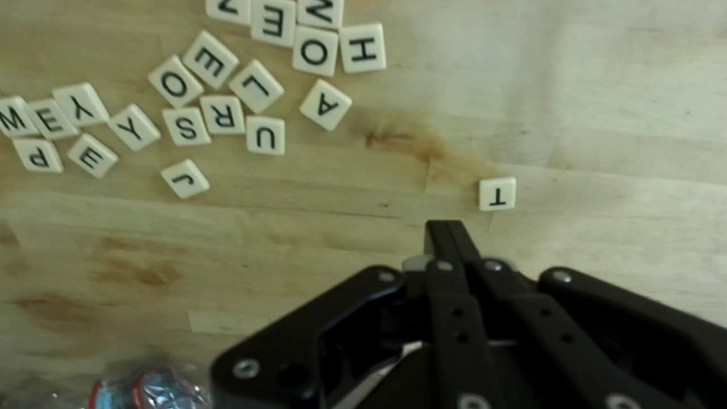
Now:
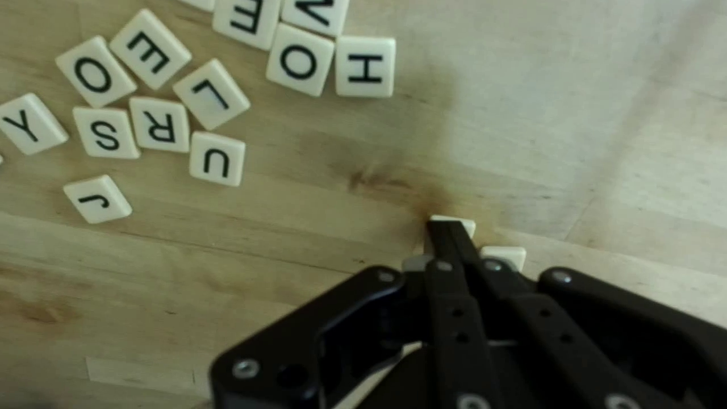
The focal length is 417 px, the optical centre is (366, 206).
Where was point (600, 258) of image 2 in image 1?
[581, 178]
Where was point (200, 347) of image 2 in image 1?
[270, 293]
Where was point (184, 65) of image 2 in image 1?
[234, 67]
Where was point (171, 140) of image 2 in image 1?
[232, 125]
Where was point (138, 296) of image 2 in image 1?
[219, 254]
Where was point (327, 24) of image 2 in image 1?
[330, 20]
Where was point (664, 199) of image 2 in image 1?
[624, 120]
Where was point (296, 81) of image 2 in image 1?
[314, 67]
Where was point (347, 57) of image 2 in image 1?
[349, 42]
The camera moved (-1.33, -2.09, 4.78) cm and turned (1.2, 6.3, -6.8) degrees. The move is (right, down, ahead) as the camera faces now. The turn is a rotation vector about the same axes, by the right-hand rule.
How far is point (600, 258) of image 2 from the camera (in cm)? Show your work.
In image 1: (581, 178)
Lens distortion: small
Without the rotation = (581, 178) rotated by (-1.2, -6.3, 6.8) degrees = (527, 210)
Parallax in x = 527 − 600 = -73 px
Pixels from centre = 527 − 366 = 161 px
Depth = (focal length × move right − pixels from centre × move ahead) ÷ parallax = (417 × (-1.33) − 161 × 4.78) ÷ (-73) = (-554.61 − 769.58) ÷ (-73) = -1324.19 ÷ (-73) = 18.1 cm
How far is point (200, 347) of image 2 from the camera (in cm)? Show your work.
In image 1: (270, 293)
Lens distortion: small
Without the rotation = (270, 293) rotated by (-1.2, -6.3, 6.8) degrees = (209, 290)
Parallax in y = 290 − 347 = -57 px
Pixels from centre = 290 − 206 = 84 px
Depth = (focal length × move down − pixels from centre × move ahead) ÷ parallax = (417 × (-2.09) − 84 × 4.78) ÷ (-57) = (-871.53 − 401.52) ÷ (-57) = -1273.05 ÷ (-57) = 22.3 cm
